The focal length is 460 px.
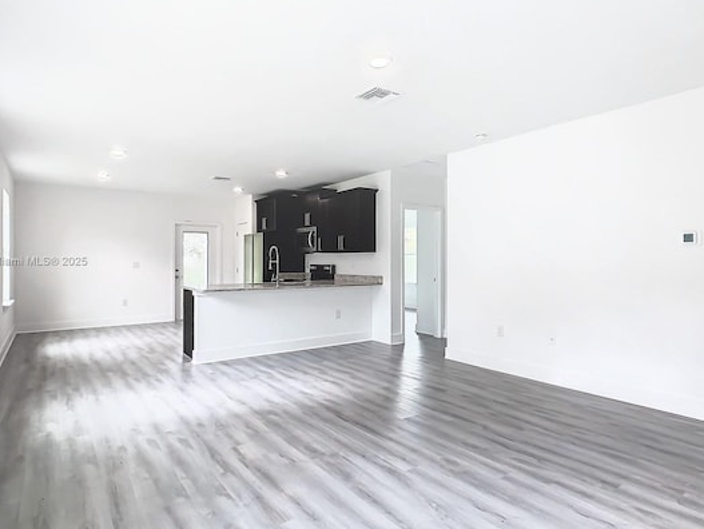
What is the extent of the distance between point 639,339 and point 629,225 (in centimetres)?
98

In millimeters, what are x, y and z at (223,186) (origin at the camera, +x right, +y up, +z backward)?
(-2295, 1397, -8215)

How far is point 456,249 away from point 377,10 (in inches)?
141

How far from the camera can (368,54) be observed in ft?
9.43

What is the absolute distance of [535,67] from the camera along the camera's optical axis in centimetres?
309

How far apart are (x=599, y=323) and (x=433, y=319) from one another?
11.3 ft

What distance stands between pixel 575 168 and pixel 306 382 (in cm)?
331

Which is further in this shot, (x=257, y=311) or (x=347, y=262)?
(x=347, y=262)

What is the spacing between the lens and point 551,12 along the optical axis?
242 centimetres

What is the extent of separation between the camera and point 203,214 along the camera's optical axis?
958 centimetres

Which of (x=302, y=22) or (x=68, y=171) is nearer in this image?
(x=302, y=22)

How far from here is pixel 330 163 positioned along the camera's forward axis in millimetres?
6171

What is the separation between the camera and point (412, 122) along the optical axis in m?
4.32

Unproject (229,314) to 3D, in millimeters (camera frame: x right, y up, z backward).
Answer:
(-1514, -615, -5663)

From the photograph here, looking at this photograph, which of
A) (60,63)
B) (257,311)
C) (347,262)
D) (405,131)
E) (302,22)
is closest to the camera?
(302,22)

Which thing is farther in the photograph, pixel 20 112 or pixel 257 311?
pixel 257 311

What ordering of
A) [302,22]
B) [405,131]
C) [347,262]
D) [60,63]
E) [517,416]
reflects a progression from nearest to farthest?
1. [302,22]
2. [60,63]
3. [517,416]
4. [405,131]
5. [347,262]

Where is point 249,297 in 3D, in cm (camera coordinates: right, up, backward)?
(-131, -42, -587)

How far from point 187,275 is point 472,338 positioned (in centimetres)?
626

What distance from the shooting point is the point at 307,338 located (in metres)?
6.39

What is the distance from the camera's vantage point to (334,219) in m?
7.23

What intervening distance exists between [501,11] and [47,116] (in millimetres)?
3934

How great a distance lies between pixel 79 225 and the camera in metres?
8.19
